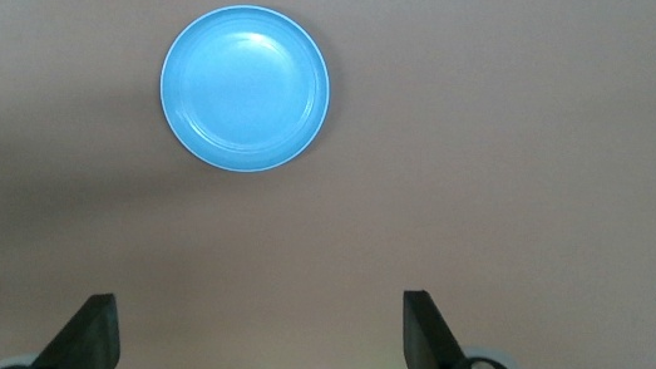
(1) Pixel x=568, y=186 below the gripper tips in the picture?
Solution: No.
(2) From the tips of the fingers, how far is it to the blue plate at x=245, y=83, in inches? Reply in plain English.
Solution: The distance from the fingertips to the blue plate at x=245, y=83 is 17.3 in.
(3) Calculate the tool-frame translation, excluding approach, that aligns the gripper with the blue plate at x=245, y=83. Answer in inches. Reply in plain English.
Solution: To center the blue plate at x=245, y=83 on the tool axis, the gripper moves 1.7 in to the left and 2.3 in up.
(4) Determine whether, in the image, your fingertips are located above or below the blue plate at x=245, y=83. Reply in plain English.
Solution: The fingertips appear below the blue plate at x=245, y=83 in the image.
